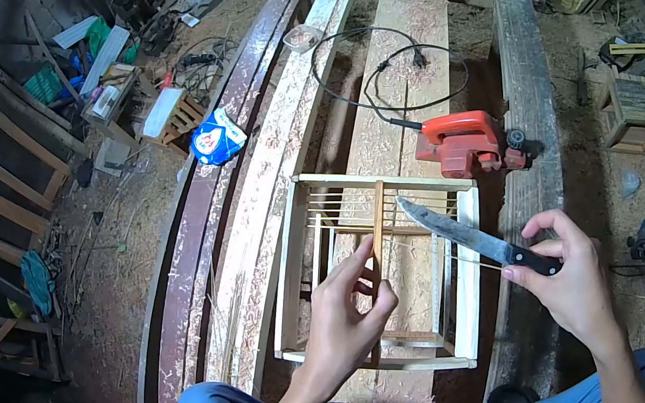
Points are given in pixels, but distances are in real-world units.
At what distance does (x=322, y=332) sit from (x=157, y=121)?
5.023 ft

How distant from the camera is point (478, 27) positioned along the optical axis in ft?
4.668

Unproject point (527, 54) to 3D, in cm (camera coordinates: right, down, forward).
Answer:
(59.1, -43.1, 73.2)

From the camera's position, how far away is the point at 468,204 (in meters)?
0.345

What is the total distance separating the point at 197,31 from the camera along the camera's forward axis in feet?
6.860

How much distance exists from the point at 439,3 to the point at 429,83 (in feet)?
1.238

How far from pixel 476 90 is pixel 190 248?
1.224 metres

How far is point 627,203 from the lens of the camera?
943 mm

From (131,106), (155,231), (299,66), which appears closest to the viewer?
(299,66)

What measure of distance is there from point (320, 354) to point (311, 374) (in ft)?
0.074

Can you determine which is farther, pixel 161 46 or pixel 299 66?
pixel 161 46

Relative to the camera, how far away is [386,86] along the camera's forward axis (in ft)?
2.647

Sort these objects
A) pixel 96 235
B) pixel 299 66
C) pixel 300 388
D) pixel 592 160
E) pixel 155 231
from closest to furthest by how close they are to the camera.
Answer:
1. pixel 300 388
2. pixel 299 66
3. pixel 592 160
4. pixel 155 231
5. pixel 96 235

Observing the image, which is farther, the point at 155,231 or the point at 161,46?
the point at 161,46

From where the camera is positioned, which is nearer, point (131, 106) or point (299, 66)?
point (299, 66)

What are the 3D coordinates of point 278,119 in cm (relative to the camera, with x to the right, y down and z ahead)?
(-12.4, -21.9, 85.8)

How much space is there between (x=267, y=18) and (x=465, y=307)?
3.668ft

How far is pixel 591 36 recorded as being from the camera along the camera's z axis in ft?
3.912

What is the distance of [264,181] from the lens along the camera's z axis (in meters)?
0.796

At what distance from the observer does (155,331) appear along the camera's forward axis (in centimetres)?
76.0

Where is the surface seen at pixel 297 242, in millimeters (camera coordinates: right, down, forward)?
(-30, 47, 376)

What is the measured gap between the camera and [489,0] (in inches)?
38.53

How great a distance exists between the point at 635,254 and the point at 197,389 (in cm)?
152.5
